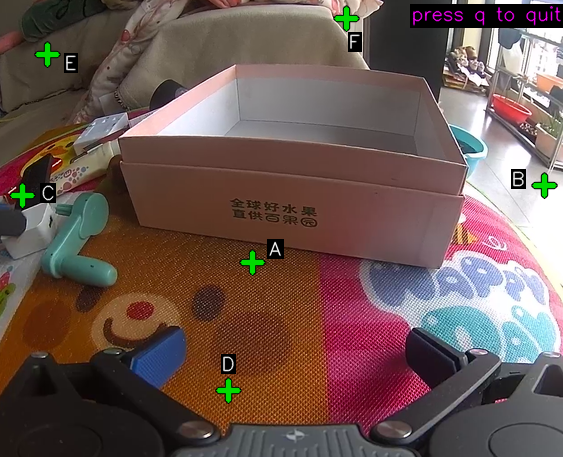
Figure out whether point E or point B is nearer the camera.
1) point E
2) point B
1
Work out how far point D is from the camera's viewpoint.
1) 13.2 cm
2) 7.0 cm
1
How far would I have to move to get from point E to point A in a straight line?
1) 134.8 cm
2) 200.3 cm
1
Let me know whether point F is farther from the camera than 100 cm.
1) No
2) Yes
1
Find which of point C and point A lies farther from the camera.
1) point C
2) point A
1
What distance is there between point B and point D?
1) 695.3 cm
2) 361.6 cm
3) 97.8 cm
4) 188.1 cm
4
